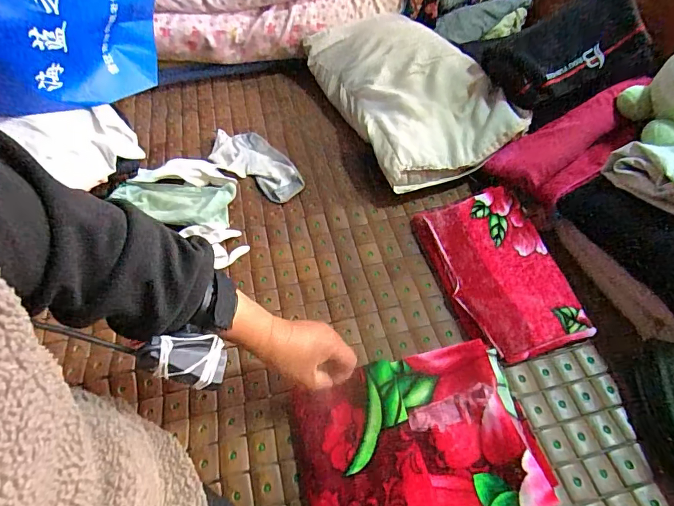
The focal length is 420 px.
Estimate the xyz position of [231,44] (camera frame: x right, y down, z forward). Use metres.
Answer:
(-0.205, -0.407, 0.820)

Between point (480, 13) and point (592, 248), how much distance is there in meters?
0.618

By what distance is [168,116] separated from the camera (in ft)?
2.731

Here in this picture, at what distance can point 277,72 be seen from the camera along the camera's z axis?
0.910 meters

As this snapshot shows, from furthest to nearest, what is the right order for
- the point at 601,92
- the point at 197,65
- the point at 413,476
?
the point at 197,65 → the point at 601,92 → the point at 413,476

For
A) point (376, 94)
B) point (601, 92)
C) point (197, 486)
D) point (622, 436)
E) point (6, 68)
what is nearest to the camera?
point (197, 486)

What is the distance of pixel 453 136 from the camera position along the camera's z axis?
66.4cm

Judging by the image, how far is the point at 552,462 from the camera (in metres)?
0.451

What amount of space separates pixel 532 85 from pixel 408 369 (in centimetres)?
47.5

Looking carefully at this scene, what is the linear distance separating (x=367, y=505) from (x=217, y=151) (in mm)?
604

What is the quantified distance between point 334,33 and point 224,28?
8.32 inches

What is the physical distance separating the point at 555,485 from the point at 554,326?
17.8 centimetres

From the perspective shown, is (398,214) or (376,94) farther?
(376,94)

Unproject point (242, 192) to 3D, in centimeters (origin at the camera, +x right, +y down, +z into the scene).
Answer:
(-15.8, -10.2, 70.9)

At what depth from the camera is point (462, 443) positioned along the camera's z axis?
0.455m

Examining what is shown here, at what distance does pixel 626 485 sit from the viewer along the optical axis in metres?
0.440

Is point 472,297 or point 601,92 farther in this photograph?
point 601,92

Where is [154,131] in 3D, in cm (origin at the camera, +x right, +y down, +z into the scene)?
(-36.1, -24.0, 83.6)

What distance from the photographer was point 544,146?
1.999 feet

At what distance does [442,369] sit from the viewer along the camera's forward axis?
1.619 ft

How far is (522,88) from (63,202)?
25.27 inches

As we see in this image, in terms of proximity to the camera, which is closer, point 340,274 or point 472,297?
point 472,297

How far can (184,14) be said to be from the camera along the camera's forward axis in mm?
763
